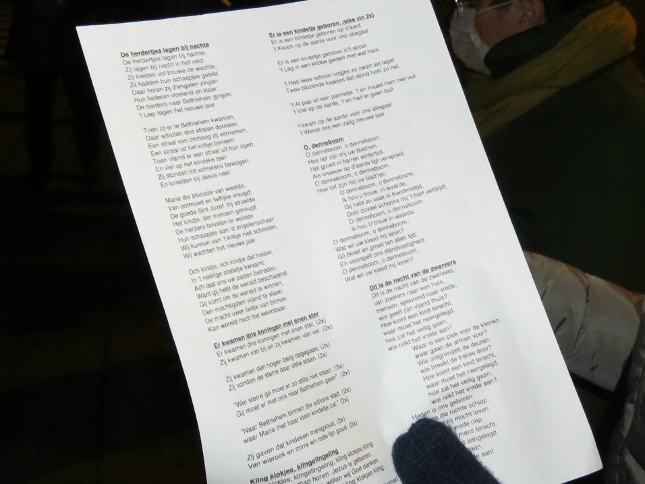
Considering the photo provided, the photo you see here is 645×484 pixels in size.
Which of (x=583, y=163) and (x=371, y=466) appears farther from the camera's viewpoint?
(x=583, y=163)

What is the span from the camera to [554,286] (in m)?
1.45

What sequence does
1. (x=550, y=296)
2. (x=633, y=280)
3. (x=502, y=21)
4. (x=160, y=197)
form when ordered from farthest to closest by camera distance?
(x=502, y=21), (x=633, y=280), (x=550, y=296), (x=160, y=197)

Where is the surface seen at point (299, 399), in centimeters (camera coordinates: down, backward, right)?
(15, -89, -2)

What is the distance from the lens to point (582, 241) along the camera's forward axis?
2044mm

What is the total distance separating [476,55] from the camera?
8.26ft

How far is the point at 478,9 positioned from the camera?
8.19 feet

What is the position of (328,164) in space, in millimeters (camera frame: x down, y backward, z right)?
(-83, -936, 6)

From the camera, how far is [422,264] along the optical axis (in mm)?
966

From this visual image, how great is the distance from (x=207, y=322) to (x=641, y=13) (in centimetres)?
1740

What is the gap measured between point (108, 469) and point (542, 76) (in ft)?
7.10

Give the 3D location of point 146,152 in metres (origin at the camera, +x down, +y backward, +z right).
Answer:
(-0.09, -0.86, -0.17)

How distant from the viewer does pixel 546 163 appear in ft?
6.95

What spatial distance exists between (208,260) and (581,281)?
840mm

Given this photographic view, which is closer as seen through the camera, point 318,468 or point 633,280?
point 318,468

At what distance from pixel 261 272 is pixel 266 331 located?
58 millimetres

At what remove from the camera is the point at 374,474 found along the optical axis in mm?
934

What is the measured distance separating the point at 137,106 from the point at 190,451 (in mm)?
2761

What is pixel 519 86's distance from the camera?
2188mm

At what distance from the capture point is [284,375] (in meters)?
0.89

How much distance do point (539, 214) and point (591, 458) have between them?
1.15 metres

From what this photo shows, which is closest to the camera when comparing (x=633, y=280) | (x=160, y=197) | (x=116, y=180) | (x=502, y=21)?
(x=160, y=197)

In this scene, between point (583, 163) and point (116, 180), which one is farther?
point (116, 180)
